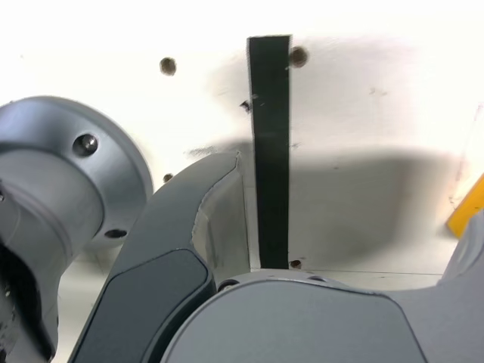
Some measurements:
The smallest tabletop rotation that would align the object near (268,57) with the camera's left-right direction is 86 deg.
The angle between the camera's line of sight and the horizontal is 59 deg.
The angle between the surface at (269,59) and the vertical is 90 deg.
